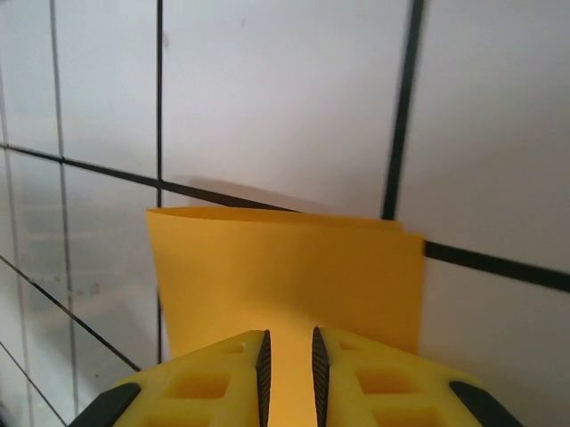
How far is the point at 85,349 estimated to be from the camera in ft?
0.726

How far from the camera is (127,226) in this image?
16.9 centimetres

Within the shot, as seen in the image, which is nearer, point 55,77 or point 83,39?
point 83,39

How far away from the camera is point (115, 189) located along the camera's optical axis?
172 millimetres

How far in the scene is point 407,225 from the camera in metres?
0.086

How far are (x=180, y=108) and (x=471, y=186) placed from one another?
4.11 inches

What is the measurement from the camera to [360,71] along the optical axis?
89 mm

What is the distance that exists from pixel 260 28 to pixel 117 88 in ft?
0.287

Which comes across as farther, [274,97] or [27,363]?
[27,363]

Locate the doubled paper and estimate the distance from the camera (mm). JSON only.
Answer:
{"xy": [285, 268], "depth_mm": 103}

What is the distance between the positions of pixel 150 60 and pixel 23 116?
15.4 centimetres

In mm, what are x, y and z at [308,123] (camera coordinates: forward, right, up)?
(100, 7, 27)

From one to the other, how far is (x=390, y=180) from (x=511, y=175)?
0.084ft

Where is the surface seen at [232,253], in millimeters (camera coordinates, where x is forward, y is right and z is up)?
(113, -17, -12)

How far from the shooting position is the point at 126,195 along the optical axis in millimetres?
166

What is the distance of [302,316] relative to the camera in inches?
4.10

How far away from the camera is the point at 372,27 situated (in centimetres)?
8.5

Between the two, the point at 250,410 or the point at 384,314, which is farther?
the point at 384,314
